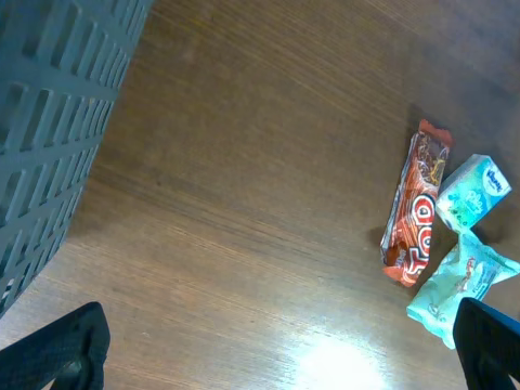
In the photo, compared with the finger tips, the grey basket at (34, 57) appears higher.
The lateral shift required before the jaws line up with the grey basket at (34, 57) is 0.088 m left.
